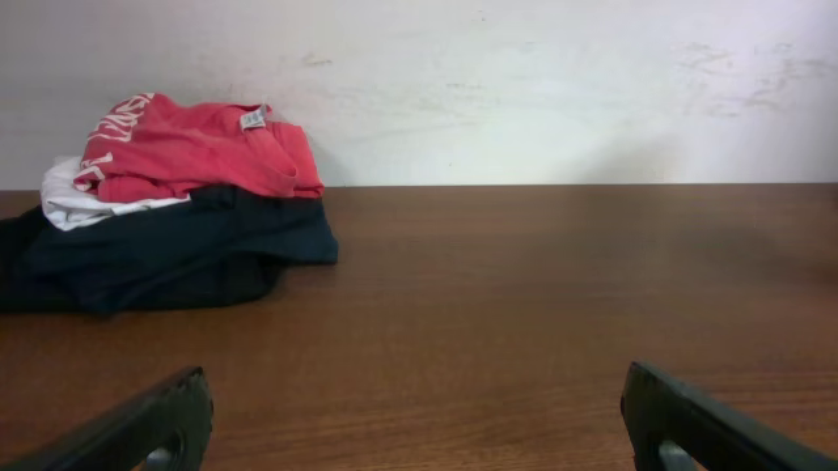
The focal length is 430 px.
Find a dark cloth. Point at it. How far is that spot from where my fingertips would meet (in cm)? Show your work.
Where the fingertips would meet: at (416, 386), depth ≈ 9.5 cm
Dark cloth: at (197, 254), depth ≈ 36.3 cm
Forward = object depth - fingertip depth = 36.3 - 9.5 = 26.8 cm
Right of the fingertips ≈ -19.1 cm
Down from the fingertips ≈ -1.8 cm
Straight-line distance = √(forward² + right² + down²) = √(26.8² + (-19.1)² + (-1.8)²) = 33.0 cm
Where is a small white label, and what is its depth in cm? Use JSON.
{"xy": [252, 119], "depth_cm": 47.5}
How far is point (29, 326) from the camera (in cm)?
34.5
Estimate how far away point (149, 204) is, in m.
0.383
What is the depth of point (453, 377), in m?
0.318
